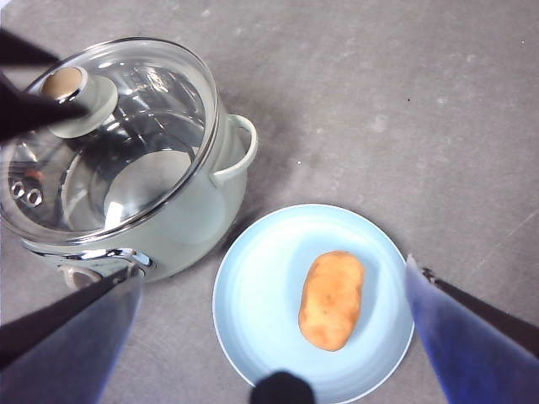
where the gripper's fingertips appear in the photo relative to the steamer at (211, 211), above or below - below
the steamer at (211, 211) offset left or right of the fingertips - left: 63 mm
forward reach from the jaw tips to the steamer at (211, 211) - 233 mm
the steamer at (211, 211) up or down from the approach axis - down
